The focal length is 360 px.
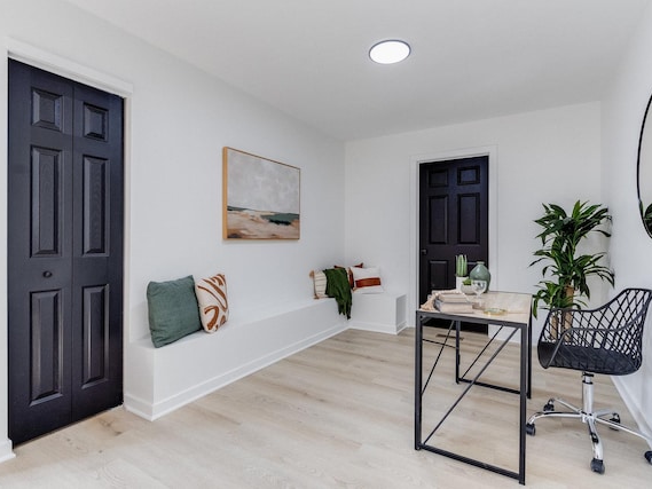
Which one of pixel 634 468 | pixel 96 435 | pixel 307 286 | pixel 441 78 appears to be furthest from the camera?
pixel 307 286

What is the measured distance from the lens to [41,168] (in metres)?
2.01

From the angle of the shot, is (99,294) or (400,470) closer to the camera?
(400,470)

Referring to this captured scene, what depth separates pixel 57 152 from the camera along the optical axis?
81.4 inches

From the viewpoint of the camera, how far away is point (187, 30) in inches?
93.6

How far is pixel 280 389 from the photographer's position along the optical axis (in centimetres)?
266

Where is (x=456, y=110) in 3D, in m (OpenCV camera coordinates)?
(1.38, -1.41, 3.71)

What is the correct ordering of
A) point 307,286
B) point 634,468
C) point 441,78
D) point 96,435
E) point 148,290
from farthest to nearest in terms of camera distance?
1. point 307,286
2. point 441,78
3. point 148,290
4. point 96,435
5. point 634,468

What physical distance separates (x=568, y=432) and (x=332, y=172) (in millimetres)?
3615

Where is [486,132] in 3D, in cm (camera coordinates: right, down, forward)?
(182, -127, 398)

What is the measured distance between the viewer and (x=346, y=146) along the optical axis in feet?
16.2

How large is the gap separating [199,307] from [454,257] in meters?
2.98

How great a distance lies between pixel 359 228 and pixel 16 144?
3.61 m

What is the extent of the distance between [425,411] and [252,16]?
273cm

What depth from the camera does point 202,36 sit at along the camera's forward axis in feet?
8.00

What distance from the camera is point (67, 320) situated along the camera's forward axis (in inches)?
84.3

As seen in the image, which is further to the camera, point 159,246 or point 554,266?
point 554,266

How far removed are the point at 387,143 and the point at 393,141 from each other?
0.08m

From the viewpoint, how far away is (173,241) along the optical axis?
269cm

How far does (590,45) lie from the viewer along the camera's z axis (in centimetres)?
246

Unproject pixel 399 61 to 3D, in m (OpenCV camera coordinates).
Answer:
(0.56, -1.40, 2.70)

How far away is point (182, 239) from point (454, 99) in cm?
279

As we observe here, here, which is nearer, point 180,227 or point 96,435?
point 96,435
